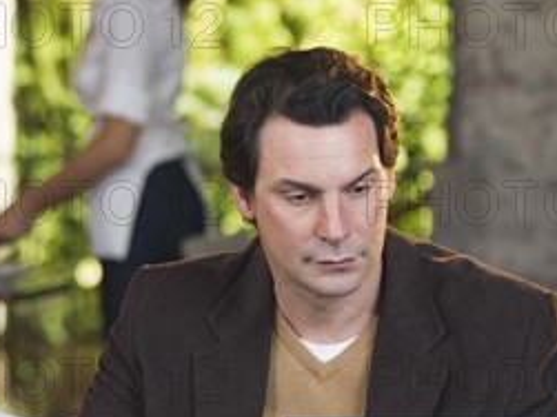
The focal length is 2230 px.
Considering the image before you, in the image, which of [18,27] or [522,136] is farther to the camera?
[18,27]

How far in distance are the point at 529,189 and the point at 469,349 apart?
158 inches

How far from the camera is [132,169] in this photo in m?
5.64

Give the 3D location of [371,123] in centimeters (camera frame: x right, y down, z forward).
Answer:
(12, -11, 280)

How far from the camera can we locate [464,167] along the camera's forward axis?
22.5 ft

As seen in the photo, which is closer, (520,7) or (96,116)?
(96,116)

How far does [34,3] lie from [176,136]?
8.39 feet

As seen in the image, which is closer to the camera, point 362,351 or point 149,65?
point 362,351

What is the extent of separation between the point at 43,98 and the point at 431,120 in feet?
4.76

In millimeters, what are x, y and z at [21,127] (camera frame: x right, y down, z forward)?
(-949, -300, 8209)

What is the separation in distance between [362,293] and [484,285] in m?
0.16

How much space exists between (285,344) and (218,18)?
5.25 m

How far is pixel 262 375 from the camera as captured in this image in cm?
286

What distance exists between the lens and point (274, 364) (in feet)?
9.57

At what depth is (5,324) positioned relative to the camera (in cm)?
819

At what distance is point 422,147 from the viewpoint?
7.93 meters

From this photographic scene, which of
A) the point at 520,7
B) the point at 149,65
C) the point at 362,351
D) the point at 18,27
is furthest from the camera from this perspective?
the point at 18,27

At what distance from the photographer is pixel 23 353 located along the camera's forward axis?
8298 millimetres

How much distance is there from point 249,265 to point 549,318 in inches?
16.6

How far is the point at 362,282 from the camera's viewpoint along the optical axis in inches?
112

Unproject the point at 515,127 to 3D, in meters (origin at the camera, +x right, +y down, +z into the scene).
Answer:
(0.71, -0.24, 6.79)

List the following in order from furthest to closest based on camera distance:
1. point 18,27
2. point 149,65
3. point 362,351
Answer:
point 18,27 > point 149,65 > point 362,351

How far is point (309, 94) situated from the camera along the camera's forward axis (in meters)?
2.81
